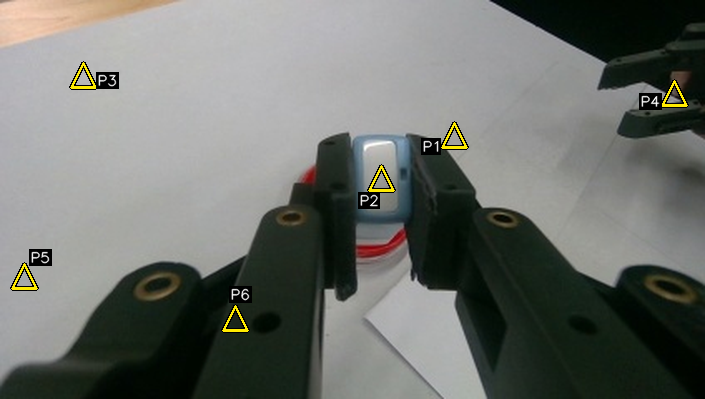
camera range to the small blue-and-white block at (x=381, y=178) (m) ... 0.105
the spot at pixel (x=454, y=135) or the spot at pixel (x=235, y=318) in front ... spot at pixel (x=235, y=318)
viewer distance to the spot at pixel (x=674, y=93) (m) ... 0.288
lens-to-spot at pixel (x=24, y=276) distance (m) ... 0.177
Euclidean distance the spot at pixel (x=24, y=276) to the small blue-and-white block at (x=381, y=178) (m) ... 0.190
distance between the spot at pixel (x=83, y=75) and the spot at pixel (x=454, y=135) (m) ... 0.286
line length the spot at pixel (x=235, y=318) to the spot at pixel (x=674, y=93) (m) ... 0.377
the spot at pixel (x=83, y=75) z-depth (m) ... 0.260
